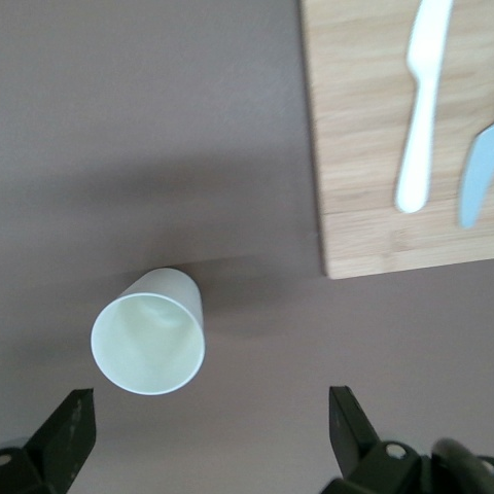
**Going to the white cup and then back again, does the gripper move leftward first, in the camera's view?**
Yes.

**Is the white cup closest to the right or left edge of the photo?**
Left.

